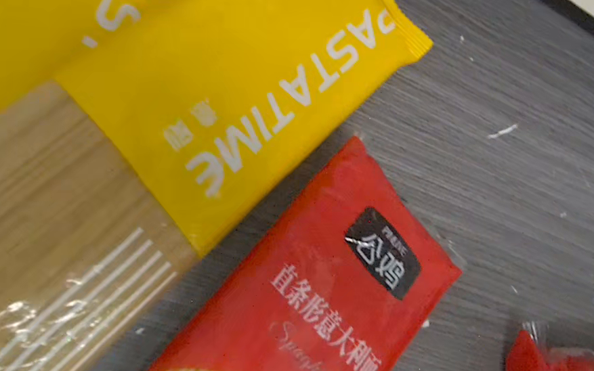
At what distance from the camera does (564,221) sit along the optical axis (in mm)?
269

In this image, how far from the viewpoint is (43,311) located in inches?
5.80

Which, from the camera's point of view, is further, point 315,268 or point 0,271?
point 315,268

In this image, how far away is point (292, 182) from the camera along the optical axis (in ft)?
0.719

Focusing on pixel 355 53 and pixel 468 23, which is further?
pixel 468 23

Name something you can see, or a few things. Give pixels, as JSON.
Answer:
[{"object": "red-ended clear spaghetti pack", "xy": [307, 317]}]

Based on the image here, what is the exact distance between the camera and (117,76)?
0.167 m

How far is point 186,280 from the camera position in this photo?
7.85 inches

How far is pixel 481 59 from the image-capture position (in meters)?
0.267

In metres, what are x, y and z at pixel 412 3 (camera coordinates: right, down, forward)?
(0.065, -0.095, 0.257)

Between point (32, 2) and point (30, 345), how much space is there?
0.377ft

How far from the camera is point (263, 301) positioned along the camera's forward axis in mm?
180

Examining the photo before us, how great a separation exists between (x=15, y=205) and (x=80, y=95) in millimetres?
41

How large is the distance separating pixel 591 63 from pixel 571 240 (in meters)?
0.111

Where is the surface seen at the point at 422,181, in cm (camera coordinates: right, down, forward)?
(6.8, -0.2, 24.2)

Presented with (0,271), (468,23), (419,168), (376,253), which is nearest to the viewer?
(0,271)

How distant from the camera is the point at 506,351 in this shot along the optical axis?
24.3 centimetres

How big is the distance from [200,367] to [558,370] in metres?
0.176
